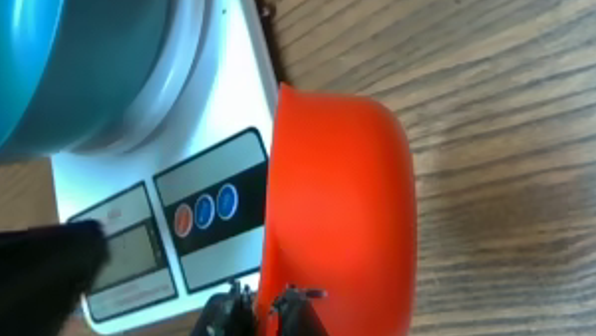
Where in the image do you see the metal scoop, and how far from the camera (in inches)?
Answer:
I'd need a view that shows the metal scoop, and this one doesn't.
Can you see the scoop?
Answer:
Yes
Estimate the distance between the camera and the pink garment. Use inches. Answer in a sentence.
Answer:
I don't see any pink garment in this image.
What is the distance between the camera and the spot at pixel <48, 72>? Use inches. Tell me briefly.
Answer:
Looks like 8.5 in.
